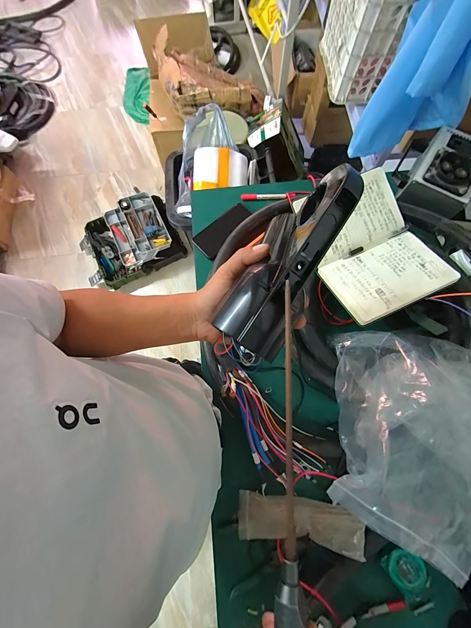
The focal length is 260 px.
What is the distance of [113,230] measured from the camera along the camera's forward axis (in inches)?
56.54

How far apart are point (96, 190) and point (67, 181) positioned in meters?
0.211

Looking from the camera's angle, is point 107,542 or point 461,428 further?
point 461,428

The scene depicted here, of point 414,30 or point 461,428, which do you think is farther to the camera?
point 414,30

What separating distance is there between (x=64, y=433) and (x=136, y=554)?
0.108m

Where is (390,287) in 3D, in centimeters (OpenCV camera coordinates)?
(28.8, -5.0, 48.2)

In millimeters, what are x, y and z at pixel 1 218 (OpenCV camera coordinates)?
(-1392, -568, 1523)

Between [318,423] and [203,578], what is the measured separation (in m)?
1.124

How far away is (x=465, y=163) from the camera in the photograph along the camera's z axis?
1.739 ft

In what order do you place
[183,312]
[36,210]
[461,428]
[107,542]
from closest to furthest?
[107,542], [183,312], [461,428], [36,210]

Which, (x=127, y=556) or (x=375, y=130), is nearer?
(x=127, y=556)

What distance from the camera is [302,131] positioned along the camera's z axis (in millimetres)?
1592

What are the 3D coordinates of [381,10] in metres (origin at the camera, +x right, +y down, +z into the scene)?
(0.372, -0.773, 0.655)

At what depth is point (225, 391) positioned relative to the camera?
50.8cm

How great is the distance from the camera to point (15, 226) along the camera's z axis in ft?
5.192

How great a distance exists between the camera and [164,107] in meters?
1.499

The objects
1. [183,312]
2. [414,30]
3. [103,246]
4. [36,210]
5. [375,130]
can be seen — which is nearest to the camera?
[183,312]

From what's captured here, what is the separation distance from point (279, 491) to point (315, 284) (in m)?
0.399

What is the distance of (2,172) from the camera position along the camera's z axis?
155.1 centimetres

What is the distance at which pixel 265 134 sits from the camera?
108.6 centimetres

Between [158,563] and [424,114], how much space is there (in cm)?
89.5

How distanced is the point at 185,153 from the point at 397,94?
785 millimetres

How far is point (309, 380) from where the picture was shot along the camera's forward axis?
53.7 cm
